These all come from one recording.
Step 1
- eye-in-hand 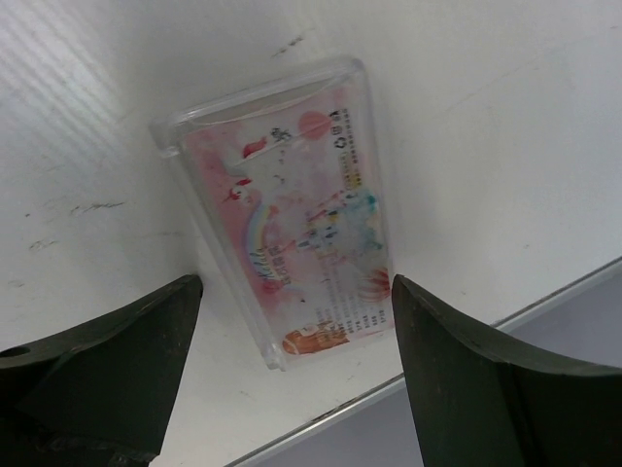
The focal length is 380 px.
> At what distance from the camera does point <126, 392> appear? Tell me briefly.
Close to 8.9cm.
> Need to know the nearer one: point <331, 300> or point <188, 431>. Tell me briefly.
Point <331, 300> is closest.
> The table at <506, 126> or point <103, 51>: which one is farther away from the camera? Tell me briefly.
The table at <506, 126> is the more distant one.
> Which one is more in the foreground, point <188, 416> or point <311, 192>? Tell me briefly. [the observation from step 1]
Closer: point <311, 192>
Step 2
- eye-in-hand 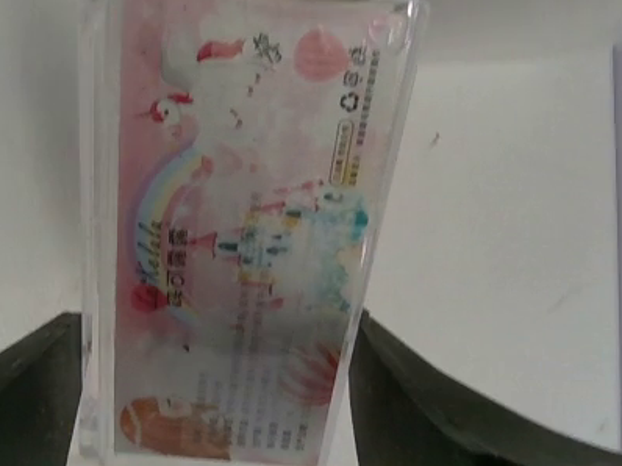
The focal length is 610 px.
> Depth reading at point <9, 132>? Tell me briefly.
The depth is 26.8cm.
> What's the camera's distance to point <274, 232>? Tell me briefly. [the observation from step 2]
Looks like 12.3cm.
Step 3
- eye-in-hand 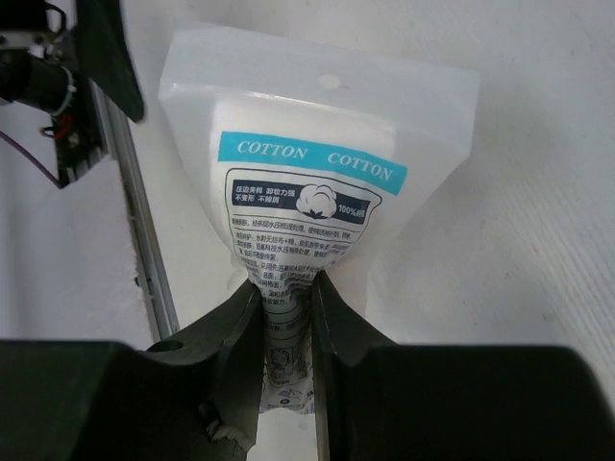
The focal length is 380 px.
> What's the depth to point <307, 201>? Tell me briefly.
Maybe 11.7cm.
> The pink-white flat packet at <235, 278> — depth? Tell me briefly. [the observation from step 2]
Depth: 12.7cm.
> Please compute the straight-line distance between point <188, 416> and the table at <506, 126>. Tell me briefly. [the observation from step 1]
roughly 19.8cm
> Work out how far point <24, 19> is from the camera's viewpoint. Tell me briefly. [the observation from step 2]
26.7cm from the camera.
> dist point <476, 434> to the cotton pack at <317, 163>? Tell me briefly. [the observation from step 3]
Around 9.5cm.
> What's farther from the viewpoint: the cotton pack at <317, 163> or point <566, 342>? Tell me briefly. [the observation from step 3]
It's point <566, 342>.
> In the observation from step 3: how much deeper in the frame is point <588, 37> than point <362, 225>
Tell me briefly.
It's 9.7cm deeper.
